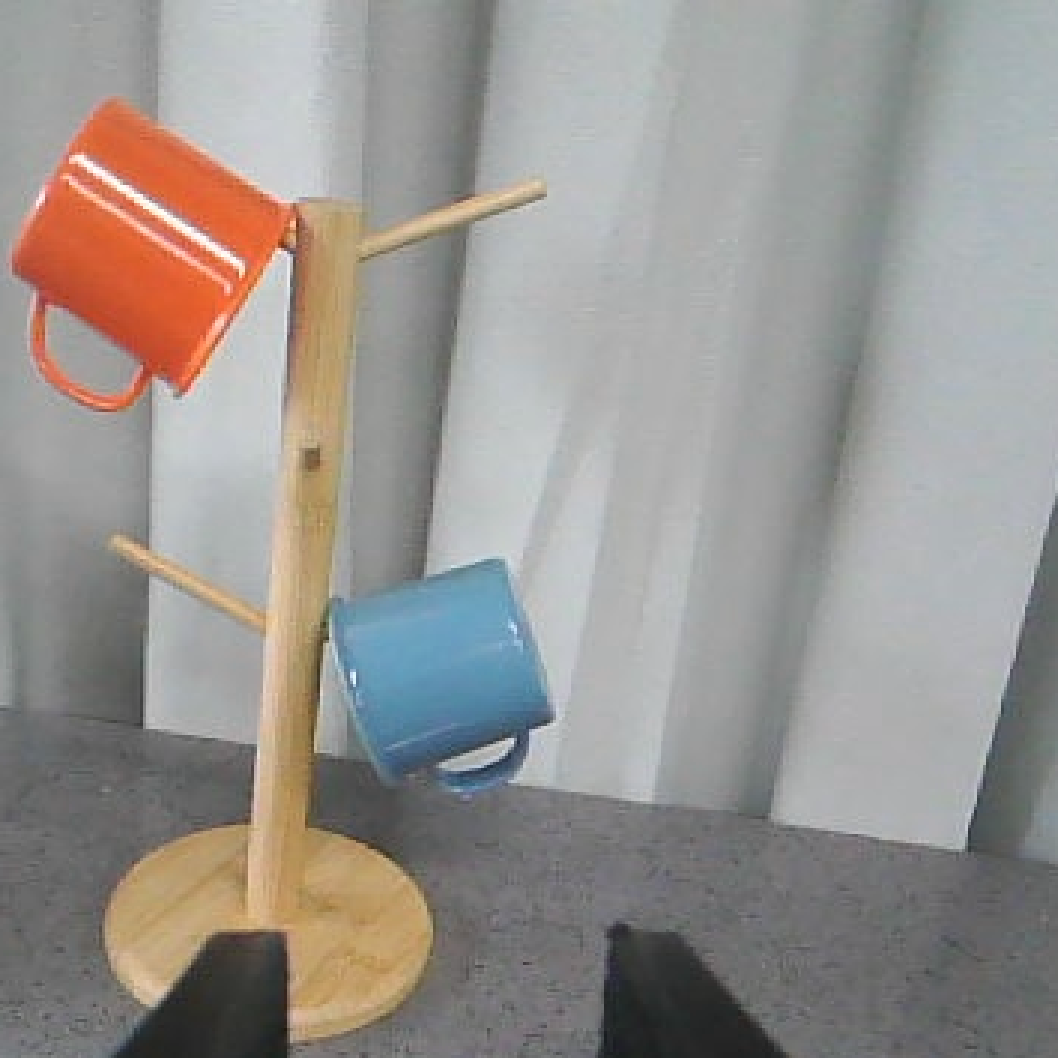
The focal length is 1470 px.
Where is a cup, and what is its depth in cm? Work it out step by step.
Position in the image: (147, 240)
Edges: (32, 209), (223, 328)
Apparent size = √((223 - 32)² + (328 - 209)²) = 225 px
Real size ≈ 6.8 cm
Depth = focal length × real size / apparent size = 1470 × 6.8 / 225 = 44.4 cm
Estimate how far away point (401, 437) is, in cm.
68.6
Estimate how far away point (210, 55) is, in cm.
59.4
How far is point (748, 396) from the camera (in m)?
0.646
